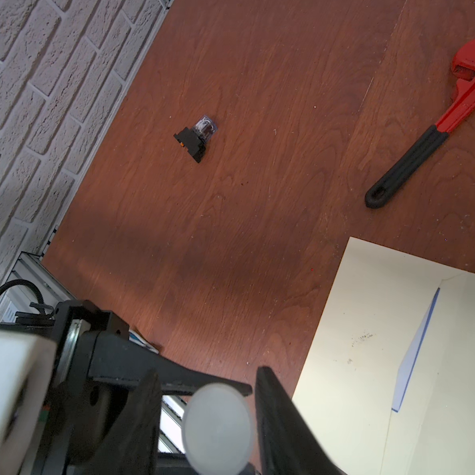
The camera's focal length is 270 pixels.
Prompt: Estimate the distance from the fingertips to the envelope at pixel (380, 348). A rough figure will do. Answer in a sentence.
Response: The straight-line distance between the gripper tips and the envelope is 27cm.

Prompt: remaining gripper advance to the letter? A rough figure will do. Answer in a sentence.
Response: Projected onto the approach axis, the distance from the fingertips to the letter comes to 13cm.

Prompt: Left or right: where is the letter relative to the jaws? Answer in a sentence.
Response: Relative to the gripper, the letter is on the right.

